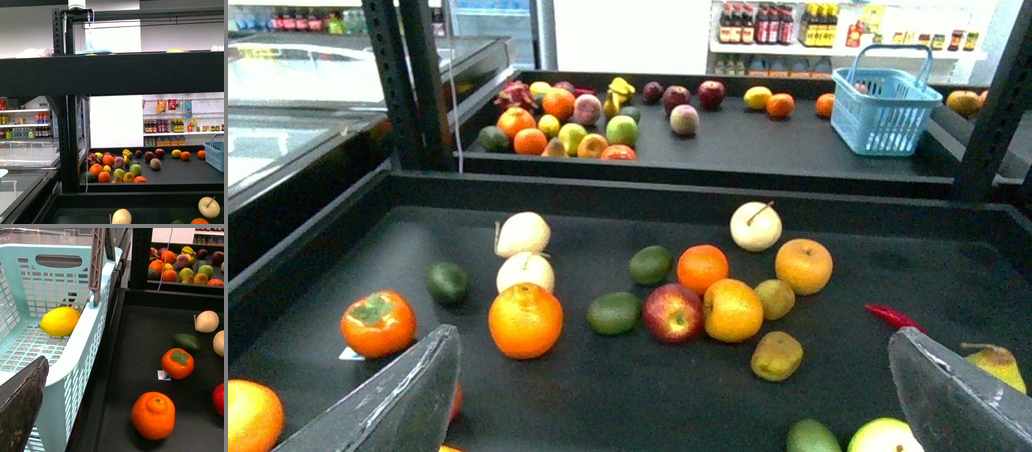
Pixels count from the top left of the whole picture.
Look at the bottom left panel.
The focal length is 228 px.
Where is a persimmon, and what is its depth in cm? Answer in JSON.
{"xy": [177, 363], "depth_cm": 60.9}
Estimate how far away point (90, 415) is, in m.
0.444
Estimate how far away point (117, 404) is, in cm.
55.2
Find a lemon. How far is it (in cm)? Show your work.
Position in the image: (60, 320)
Endpoints: (52, 335), (67, 306)
Span in pixels = √((67 − 52)² + (335 − 306)²) = 33 px
True span ≈ 7.2 cm
Depth = focal length × true span / span in pixels = 228 × 7.2 / 33 = 49.7 cm
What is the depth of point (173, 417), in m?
0.463
